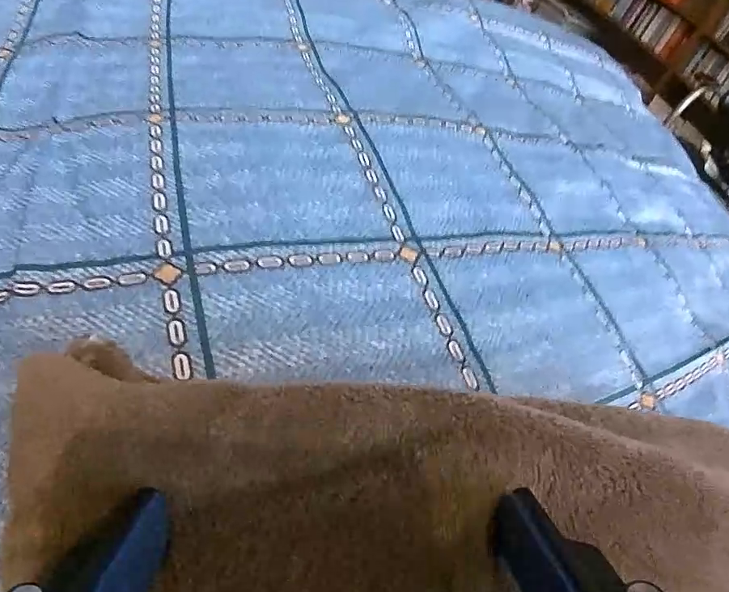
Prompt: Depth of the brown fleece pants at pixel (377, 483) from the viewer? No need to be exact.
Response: Approximately 121 mm

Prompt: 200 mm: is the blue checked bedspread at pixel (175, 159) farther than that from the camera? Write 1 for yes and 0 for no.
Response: 1

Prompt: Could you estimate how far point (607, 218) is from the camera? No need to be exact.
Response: Approximately 400 mm

